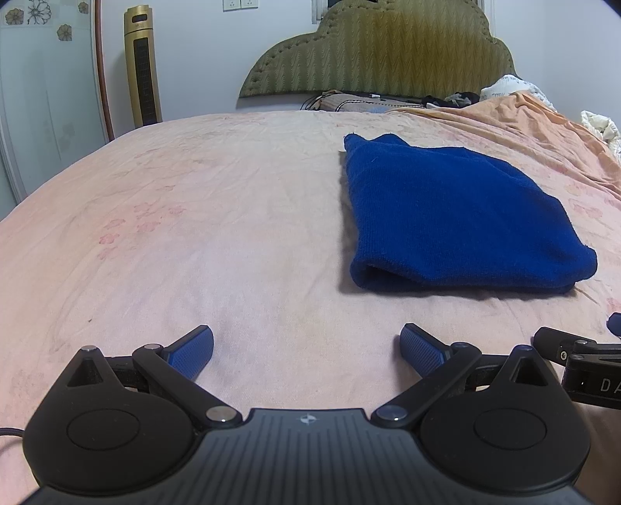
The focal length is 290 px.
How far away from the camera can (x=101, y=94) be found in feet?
3.466

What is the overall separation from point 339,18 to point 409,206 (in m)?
1.481

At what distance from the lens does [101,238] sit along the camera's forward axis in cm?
22.3

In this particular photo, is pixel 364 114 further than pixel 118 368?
Yes

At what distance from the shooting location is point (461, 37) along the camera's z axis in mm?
1195

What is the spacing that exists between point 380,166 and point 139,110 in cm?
124.7

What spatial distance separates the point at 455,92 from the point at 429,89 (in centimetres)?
20.1

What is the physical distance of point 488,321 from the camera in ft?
0.502

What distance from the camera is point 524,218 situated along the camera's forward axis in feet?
0.649

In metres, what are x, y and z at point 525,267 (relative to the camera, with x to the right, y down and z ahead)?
(0.153, 0.006, 0.164)

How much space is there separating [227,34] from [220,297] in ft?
4.897

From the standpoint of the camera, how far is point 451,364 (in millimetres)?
80

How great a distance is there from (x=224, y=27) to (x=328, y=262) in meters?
1.492

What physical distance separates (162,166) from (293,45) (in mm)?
1226

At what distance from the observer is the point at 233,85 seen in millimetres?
1256

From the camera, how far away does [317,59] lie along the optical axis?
1225 mm

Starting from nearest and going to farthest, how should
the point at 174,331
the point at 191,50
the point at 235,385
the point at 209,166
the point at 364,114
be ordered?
the point at 235,385
the point at 174,331
the point at 209,166
the point at 364,114
the point at 191,50

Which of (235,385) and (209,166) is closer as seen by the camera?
(235,385)

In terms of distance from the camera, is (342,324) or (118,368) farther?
(342,324)

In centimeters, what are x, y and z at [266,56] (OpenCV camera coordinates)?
(-20.9, -99.7, 117.6)

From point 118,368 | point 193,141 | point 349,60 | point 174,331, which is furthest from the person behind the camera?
point 349,60

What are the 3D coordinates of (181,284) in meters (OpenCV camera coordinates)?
(-0.084, 0.018, 0.179)

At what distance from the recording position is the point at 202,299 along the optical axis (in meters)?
0.170
